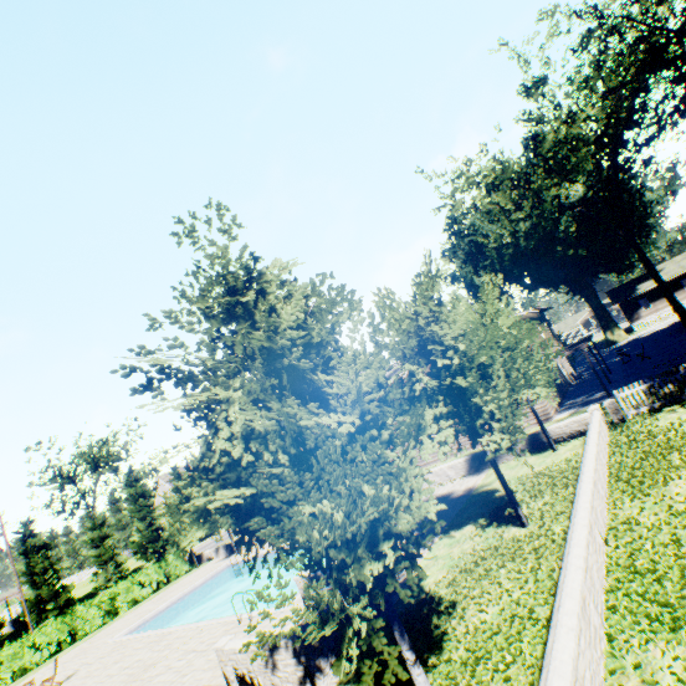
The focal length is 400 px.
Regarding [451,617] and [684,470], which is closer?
[451,617]

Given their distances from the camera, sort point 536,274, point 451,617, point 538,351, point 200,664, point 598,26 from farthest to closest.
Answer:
point 536,274 → point 598,26 → point 538,351 → point 200,664 → point 451,617

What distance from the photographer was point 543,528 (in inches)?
398

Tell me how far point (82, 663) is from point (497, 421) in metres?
23.4

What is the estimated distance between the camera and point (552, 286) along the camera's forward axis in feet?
160

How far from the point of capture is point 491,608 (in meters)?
7.91

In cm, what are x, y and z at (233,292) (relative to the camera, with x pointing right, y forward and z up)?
(-174, 635, 79)

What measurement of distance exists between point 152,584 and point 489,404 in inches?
1221

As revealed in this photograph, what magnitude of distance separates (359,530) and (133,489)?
52325 millimetres

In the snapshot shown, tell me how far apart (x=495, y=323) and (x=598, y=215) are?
124ft

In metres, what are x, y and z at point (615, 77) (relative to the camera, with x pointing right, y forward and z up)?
(14.63, 21.53, 14.19)

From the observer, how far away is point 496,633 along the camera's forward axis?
706 centimetres

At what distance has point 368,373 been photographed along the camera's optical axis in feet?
18.1

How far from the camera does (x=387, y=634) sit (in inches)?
347

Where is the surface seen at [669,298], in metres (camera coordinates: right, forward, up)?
(28.66, 34.62, 3.82)

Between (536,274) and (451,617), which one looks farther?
(536,274)

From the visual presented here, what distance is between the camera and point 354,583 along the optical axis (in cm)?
485

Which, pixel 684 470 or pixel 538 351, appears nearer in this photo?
pixel 684 470

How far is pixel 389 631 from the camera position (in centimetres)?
886

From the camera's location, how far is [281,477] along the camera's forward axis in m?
5.66

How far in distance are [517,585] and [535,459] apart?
973 centimetres

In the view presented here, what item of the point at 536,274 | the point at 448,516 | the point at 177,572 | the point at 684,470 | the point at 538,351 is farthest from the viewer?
the point at 536,274

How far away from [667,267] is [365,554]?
67.0 m
